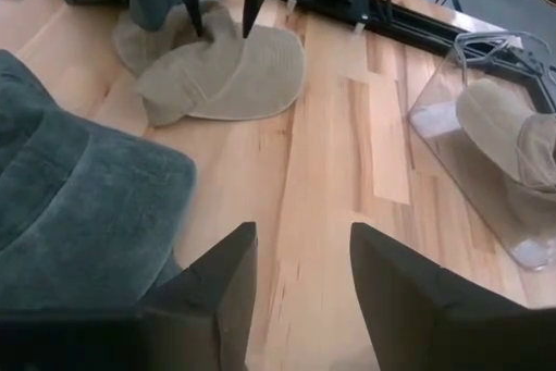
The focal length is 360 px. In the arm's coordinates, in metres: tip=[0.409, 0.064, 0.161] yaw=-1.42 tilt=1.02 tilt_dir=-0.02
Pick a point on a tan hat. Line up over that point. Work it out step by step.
Tan hat: at (221, 77)
Going straight down, the gripper lands at: (222, 348)
Error right in the image: about -0.030 m
Error up in the image: about 0.224 m
Image right, in the arm's axes = (cos(yaw), sin(yaw)) = (cos(-1.42), sin(-1.42)) = (0.150, -0.989)
Image up, in the arm's axes = (-sin(yaw), cos(yaw)) = (0.989, 0.150)
Move = error right * image right + error up * image up = -0.030 * (0.150, -0.989) + 0.224 * (0.989, 0.150) = (0.217, 0.063) m
Target = tip + move = (0.409, 0.064) + (0.217, 0.063) = (0.626, 0.127) m
Distance to move = sqrt(0.217^2 + 0.063^2) = 0.226 m
Lined up before moving (within 0.02 m)? 0.226 >= 0.02, so no
